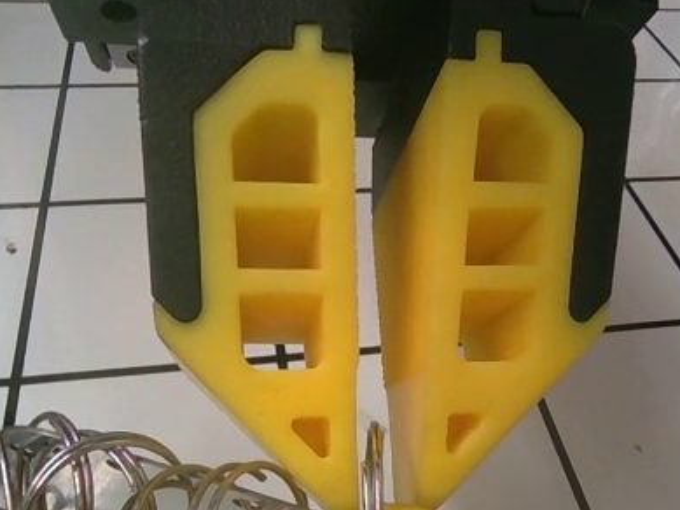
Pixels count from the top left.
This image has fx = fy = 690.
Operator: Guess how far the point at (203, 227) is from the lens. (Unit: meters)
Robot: I'd say 0.086 meters.
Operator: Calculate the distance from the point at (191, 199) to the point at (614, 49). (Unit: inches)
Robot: Best guess: 2.3 inches.
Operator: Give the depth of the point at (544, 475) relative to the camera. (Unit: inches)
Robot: 9.8 inches.
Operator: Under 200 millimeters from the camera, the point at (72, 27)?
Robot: yes
